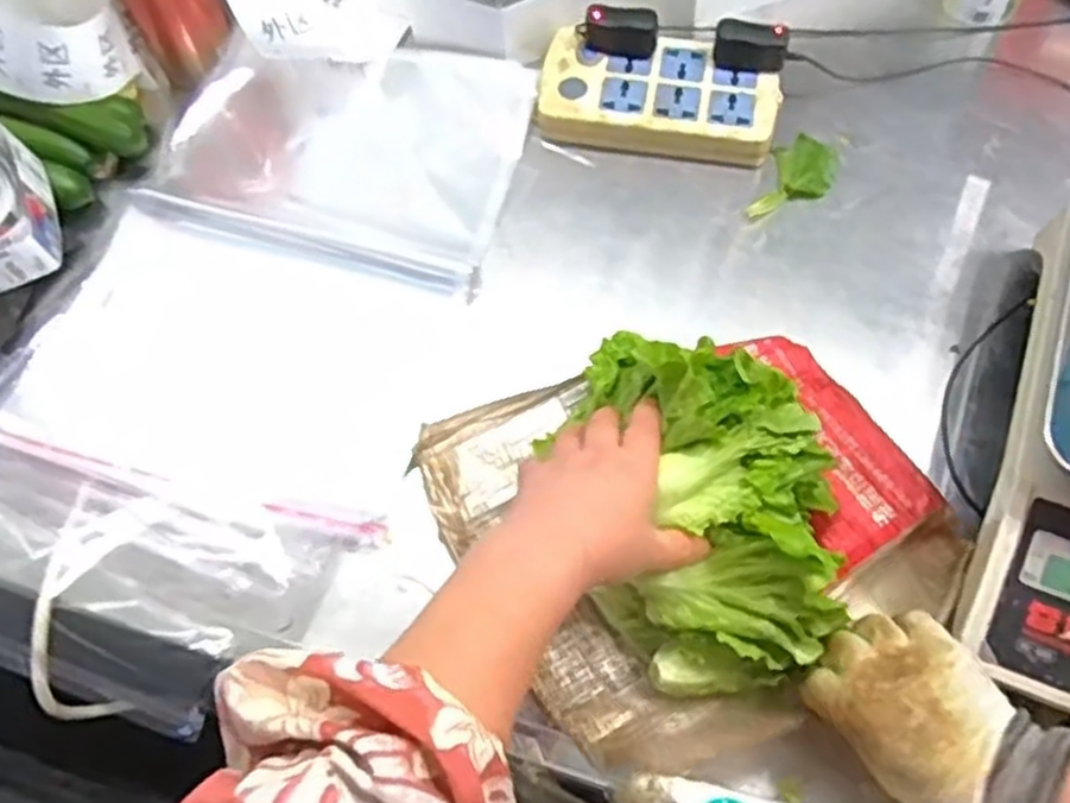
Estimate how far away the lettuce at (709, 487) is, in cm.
50.8
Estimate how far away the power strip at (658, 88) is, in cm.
70.6
